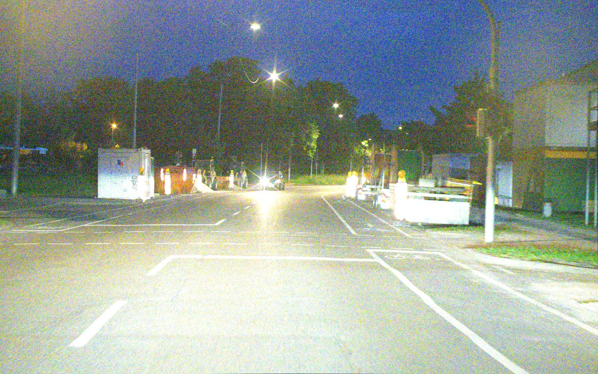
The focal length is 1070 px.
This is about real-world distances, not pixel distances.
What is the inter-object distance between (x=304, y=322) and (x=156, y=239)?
11070mm

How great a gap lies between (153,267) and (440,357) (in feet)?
24.6

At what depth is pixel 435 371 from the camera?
802 centimetres

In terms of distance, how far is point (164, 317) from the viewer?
415 inches

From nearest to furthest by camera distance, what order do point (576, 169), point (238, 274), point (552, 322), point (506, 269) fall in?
point (552, 322), point (238, 274), point (506, 269), point (576, 169)

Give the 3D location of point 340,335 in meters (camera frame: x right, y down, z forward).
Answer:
(0.39, 1.36, 9.59)

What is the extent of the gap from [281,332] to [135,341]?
1370 millimetres

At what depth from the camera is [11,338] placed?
30.4 feet

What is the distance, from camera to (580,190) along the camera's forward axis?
4460cm

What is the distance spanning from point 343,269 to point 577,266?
14.6 feet

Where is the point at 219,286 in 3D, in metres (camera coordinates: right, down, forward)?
(-0.95, 1.27, 13.17)

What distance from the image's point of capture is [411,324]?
34.0ft

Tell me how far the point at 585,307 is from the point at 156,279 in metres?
5.38

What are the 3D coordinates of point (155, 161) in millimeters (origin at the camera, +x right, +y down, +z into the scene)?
(-7204, -1082, 54240)

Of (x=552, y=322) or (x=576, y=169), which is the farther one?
(x=576, y=169)

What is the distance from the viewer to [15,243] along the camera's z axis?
1967cm

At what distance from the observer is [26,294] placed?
12.3 meters

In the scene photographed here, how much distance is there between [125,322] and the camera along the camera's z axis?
10167mm

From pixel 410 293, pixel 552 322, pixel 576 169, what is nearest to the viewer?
pixel 552 322

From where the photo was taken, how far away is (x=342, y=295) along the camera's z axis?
488 inches

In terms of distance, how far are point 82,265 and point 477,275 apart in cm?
580

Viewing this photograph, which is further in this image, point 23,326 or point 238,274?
point 238,274

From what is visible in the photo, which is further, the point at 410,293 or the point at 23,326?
the point at 410,293
